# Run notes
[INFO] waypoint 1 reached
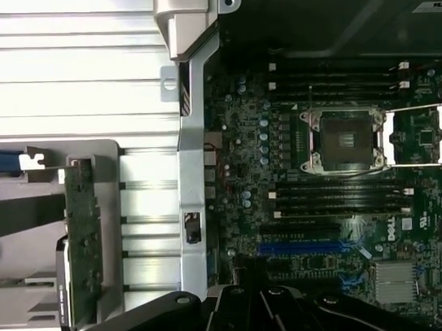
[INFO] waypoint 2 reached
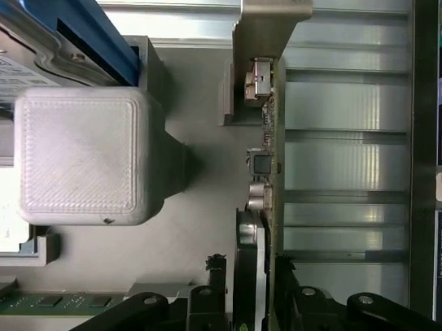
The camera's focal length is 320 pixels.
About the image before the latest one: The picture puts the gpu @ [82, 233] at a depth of 31.3 centimeters.
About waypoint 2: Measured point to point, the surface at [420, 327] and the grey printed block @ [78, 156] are 9.6 centimeters apart.
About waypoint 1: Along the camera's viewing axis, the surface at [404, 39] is 30.8 centimeters out.
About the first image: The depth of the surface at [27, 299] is 36.7 centimeters.
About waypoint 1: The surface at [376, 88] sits 34.9 centimeters from the camera.
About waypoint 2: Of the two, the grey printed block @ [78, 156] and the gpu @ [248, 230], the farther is the gpu.
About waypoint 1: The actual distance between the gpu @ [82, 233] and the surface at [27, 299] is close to 13.4 centimeters.
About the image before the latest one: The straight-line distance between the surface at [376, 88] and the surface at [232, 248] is 23.7 centimeters.
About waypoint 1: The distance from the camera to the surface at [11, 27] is 38.0 centimeters.
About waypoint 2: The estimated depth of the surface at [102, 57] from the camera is 12.5 centimeters.
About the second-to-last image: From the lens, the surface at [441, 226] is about 34.7 centimeters away.
